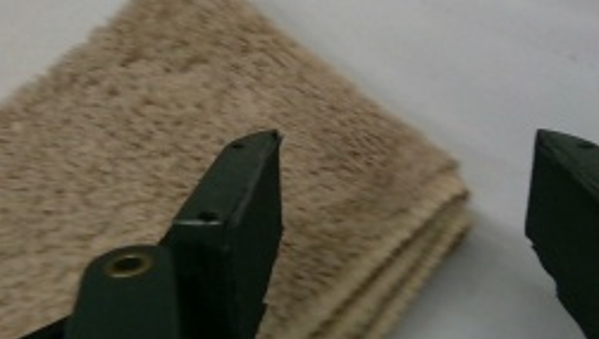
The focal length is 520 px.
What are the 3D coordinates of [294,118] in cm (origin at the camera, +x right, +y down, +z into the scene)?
(-0.1, -1.4, 14.0)

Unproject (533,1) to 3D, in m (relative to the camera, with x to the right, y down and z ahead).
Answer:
(0.075, -0.054, 0.156)

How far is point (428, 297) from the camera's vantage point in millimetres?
122

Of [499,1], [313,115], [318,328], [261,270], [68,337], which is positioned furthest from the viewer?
[499,1]

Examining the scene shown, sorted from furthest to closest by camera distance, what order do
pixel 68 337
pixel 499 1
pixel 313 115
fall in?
pixel 499 1 → pixel 313 115 → pixel 68 337

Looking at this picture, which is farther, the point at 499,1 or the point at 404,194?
the point at 499,1

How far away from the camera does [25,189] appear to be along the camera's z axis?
15.1 cm

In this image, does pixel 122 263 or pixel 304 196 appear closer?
pixel 122 263

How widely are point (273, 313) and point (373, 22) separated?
0.103 metres

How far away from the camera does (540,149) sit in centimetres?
8.8

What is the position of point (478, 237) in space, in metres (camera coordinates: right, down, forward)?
(0.044, 0.017, 0.125)

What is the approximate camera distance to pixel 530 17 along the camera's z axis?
6.02 inches

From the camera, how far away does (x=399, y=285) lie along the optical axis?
0.119 m

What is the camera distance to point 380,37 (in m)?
0.165

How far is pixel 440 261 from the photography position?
0.125 meters

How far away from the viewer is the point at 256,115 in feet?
0.470

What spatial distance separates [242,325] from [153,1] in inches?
4.86

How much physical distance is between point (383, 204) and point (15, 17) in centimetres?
17.9

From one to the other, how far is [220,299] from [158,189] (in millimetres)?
69

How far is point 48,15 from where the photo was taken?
0.214 meters

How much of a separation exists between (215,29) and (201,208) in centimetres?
9.4

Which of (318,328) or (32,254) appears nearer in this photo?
(318,328)

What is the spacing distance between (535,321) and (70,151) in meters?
0.129
